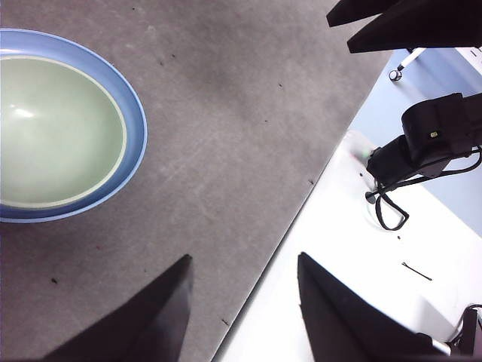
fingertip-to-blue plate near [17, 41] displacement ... left 217mm, up 81mm, forward 243mm
